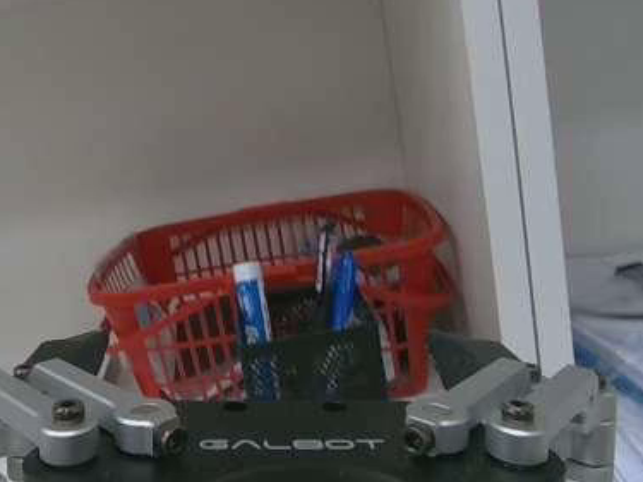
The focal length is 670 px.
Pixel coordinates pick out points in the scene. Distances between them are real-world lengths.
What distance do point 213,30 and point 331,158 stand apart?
0.152 metres

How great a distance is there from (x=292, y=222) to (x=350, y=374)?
262 mm

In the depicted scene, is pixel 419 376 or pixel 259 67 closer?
pixel 419 376

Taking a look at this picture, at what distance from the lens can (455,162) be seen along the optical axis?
1.379 feet

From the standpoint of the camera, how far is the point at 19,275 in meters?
0.602

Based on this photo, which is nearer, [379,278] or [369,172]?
[379,278]

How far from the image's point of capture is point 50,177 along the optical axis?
0.579 metres

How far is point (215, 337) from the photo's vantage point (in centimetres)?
44.6

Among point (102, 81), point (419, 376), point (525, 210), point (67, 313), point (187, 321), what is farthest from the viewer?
point (67, 313)

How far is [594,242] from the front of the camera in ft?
2.087

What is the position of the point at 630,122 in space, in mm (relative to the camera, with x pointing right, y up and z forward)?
(264, 103, 609)

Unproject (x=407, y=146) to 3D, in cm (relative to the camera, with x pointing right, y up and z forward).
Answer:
(7.0, 7.9, 57.1)

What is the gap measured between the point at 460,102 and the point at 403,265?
11.4cm

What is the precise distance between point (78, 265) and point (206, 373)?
0.216 meters

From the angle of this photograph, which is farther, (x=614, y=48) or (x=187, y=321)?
(x=614, y=48)

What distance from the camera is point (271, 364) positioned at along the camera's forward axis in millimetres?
340

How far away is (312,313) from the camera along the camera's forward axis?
0.404 meters

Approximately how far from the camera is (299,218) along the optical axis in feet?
1.951

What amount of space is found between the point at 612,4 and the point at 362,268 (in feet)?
1.101

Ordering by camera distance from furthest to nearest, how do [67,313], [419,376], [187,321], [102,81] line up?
[67,313], [102,81], [419,376], [187,321]

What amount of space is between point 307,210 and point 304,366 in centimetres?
26.5

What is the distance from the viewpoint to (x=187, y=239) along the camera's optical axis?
0.591 metres

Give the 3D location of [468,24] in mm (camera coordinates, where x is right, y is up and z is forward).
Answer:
(74, 109, 343)
